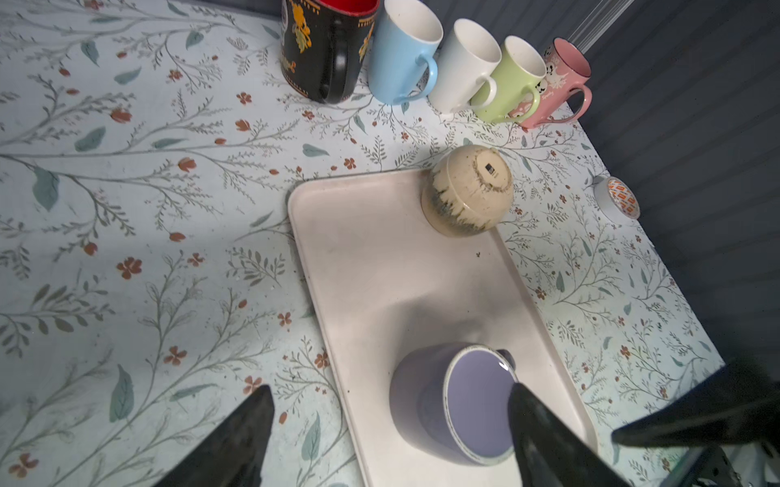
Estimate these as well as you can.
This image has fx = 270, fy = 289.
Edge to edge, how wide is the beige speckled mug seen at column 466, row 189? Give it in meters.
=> Looks like 0.110 meters.
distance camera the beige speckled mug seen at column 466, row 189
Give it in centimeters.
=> 29.6 centimeters from the camera.
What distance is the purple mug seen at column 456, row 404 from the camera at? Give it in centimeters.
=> About 18.3 centimeters.
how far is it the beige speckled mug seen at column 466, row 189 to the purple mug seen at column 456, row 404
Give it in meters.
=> It's about 0.196 meters.
